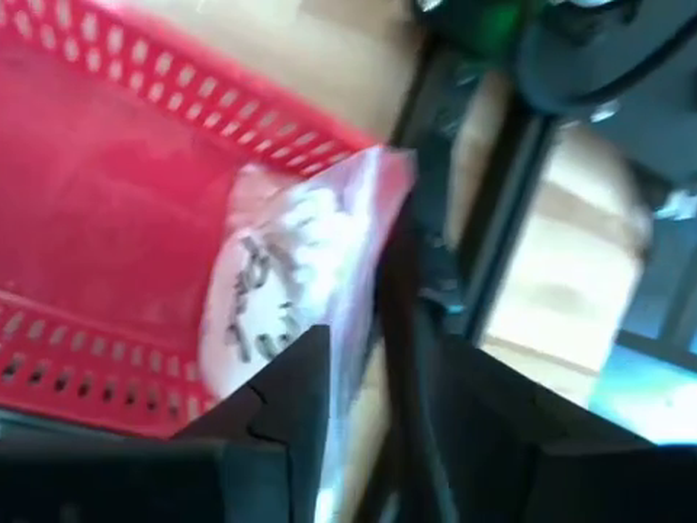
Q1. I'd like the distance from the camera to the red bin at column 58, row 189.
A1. The camera depth at the red bin at column 58, row 189 is 16.6 cm.

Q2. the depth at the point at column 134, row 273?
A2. The camera depth at the point at column 134, row 273 is 17.9 cm.

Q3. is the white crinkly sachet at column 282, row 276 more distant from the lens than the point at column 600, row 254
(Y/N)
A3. N.

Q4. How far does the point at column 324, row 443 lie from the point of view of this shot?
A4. As far as I can tell, the point at column 324, row 443 is 9.1 cm from the camera.

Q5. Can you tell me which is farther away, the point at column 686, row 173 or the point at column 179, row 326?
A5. In terms of distance to the camera, between the point at column 686, row 173 and the point at column 179, row 326 the larger belongs to the point at column 686, row 173.

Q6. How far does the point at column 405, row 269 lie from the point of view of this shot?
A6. Seen from the camera, the point at column 405, row 269 lies at a depth of 16.8 cm.

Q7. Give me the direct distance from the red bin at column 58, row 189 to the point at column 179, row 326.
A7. Straight-line distance, the red bin at column 58, row 189 to the point at column 179, row 326: 6.7 cm.

